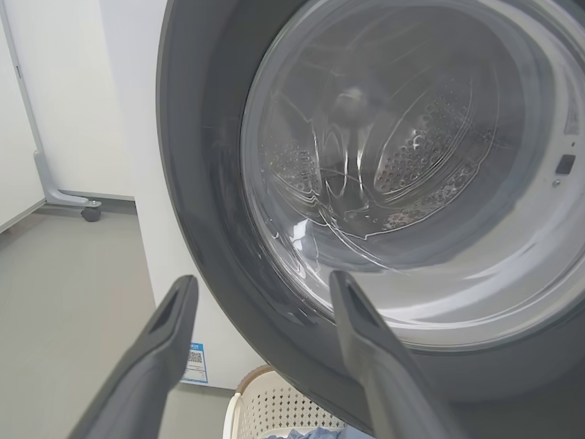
Question: Please compare the surface at (470, 192) and the surface at (98, 329) and say which is nearer to the camera. Answer in a sentence.
Answer: The surface at (470, 192) is nearer the lens.

Question: how far is the wheeled frame leg at (70, 199) from the basket at (241, 421) in real life
Tell me briefly.
Answer: ~101.9 cm

Question: So how far away from us is the basket at (241, 421) in this picture? Tell me briefly.
Answer: 45.1 cm from the camera.

Question: Need to know if the wheeled frame leg at (70, 199) is further from the camera than the surface at (31, 63).
Answer: Yes

Question: Estimate the camera's range to the surface at (8, 392). Answer in a sentence.
Answer: That's 53.4 cm.

Question: Tell me how far into the scene the surface at (394, 252) sits, measured from the camera. Tell me briefly.
Answer: Approximately 44.8 cm.

Question: Estimate the camera's range to the surface at (340, 174). Tell me briefly.
Answer: Estimated at 44.1 cm.

